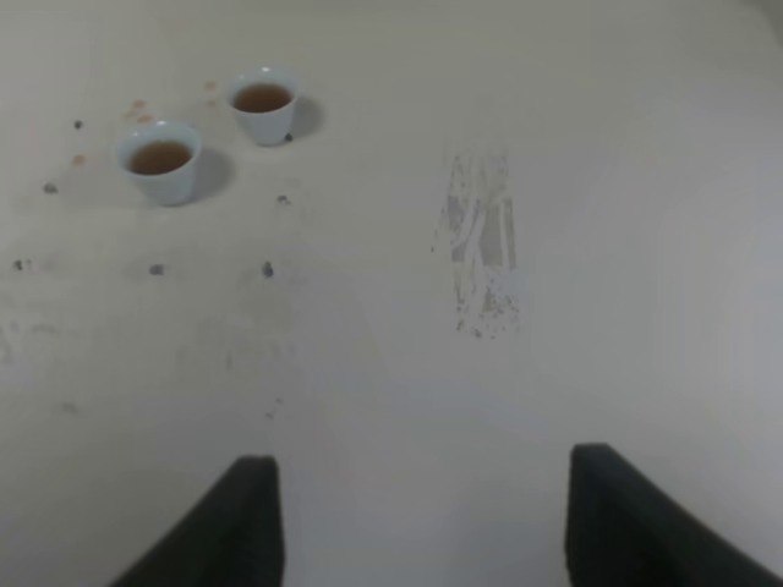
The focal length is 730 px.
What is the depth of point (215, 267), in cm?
47.9
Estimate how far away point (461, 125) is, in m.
0.566
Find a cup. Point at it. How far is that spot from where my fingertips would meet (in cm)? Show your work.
Where the fingertips would meet: pixel (417, 487), depth: about 12.0 cm
Cup: pixel (169, 188), depth: about 48.8 cm
Ahead = object depth - fingertip depth = 48.8 - 12.0 = 36.8 cm
Right of the fingertips: about -14.9 cm
Down from the fingertips: about -10.3 cm
Total distance = sqrt(ahead^2 + right^2 + down^2) = sqrt(36.8^2 + (-14.9)^2 + (-10.3)^2) = 41.0 cm
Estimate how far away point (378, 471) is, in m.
0.389
